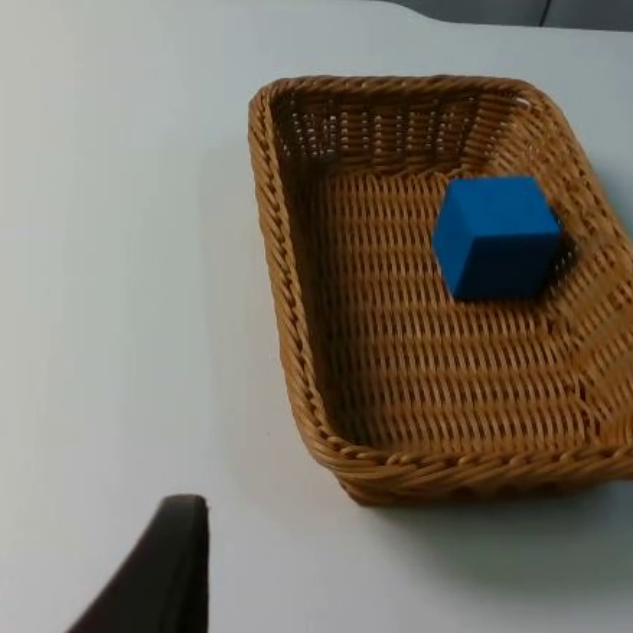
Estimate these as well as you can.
Question: width of the blue cube @ (498, 232)? Give it in millimetres. A rough figure will do.
Answer: 76 mm

Question: How far does the camera sit from the blue cube @ (498, 232)? Give it in millimetres. A rough figure will do.
Answer: 488 mm

